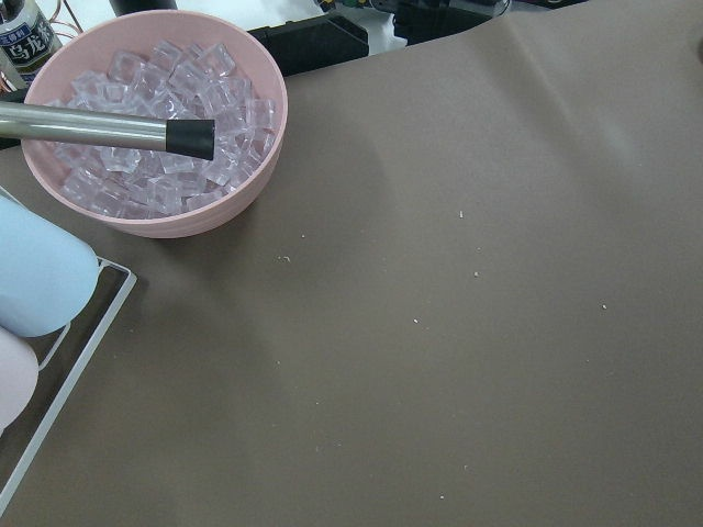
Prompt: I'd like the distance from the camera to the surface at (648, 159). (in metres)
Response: 0.506 m

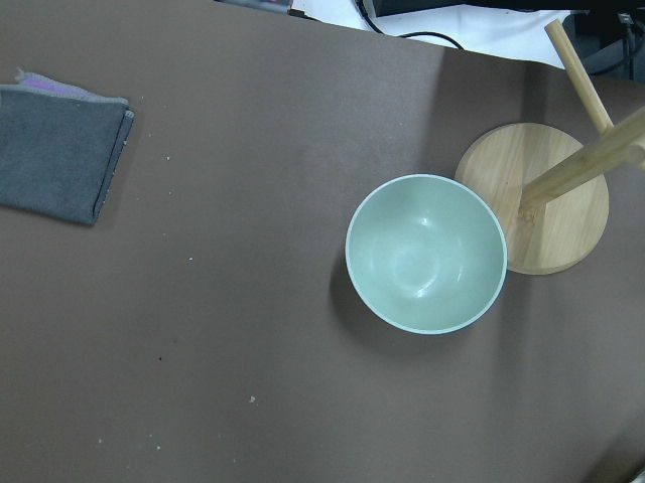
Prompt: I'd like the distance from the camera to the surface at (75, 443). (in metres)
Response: 0.398 m

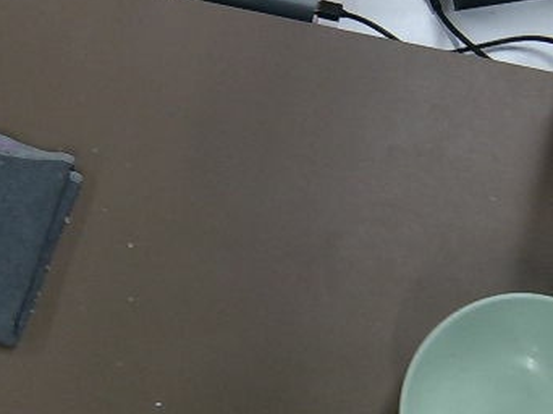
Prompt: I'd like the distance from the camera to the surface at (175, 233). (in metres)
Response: 0.479 m

